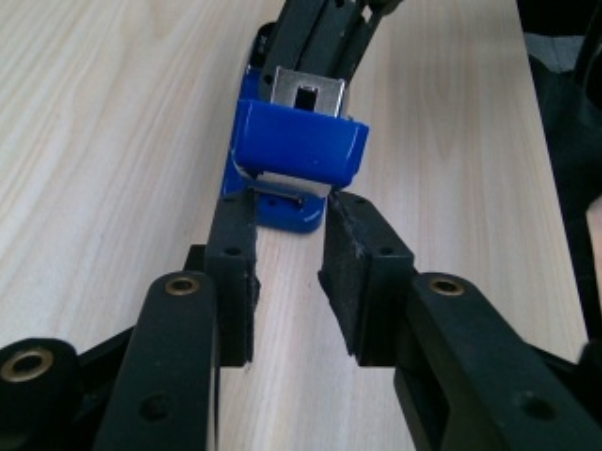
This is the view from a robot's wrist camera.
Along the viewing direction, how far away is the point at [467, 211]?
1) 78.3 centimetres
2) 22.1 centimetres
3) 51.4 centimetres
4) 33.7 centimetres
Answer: 2
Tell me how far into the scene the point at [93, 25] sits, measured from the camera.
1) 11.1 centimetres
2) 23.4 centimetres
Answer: 2
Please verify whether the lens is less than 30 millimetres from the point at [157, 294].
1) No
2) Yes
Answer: 1
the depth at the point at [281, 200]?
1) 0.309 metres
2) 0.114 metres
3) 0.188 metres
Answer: 3
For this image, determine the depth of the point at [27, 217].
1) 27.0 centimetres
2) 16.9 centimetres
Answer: 2
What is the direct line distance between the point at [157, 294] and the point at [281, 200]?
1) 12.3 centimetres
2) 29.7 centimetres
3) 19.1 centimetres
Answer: 1
